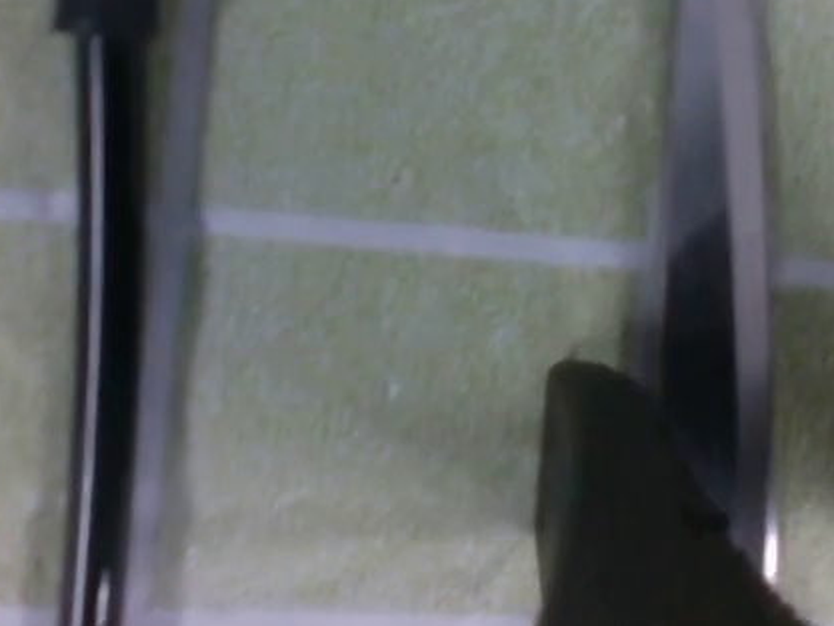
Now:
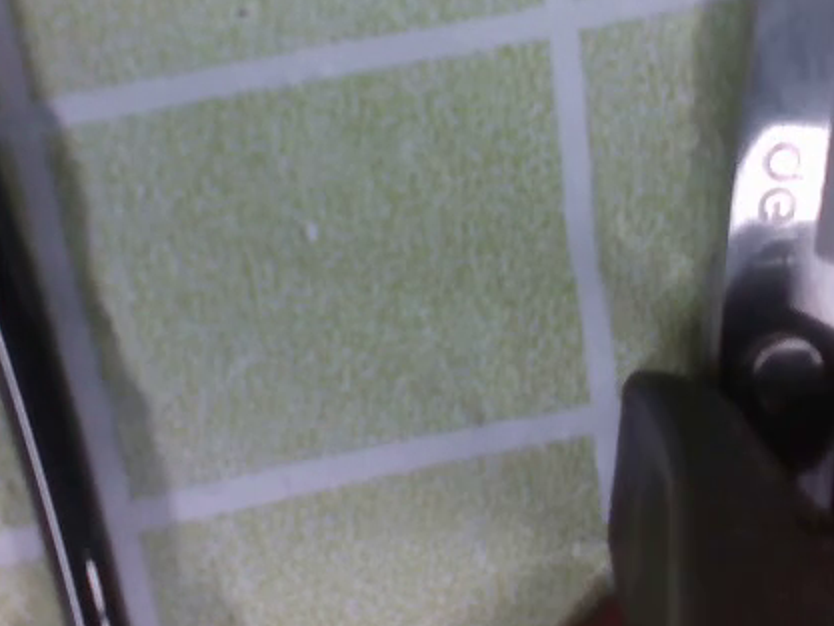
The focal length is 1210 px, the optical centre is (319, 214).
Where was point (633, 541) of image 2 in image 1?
on the gripper
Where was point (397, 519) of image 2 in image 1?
out of view
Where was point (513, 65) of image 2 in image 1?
[608, 288]
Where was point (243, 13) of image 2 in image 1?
[397, 178]
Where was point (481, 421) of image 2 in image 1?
[487, 609]
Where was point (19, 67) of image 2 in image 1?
[189, 170]
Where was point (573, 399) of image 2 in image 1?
hidden
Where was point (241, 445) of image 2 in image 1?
[267, 575]
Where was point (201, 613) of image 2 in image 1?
out of view
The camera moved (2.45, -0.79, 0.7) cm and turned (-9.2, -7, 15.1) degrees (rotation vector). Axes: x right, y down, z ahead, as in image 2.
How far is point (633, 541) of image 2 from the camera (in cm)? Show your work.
In image 1: it moves with the camera, so can't triangulate
Estimated depth: about 11.2 cm
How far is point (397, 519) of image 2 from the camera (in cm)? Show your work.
In image 1: out of view, so can't triangulate
Estimated depth: about 12.3 cm
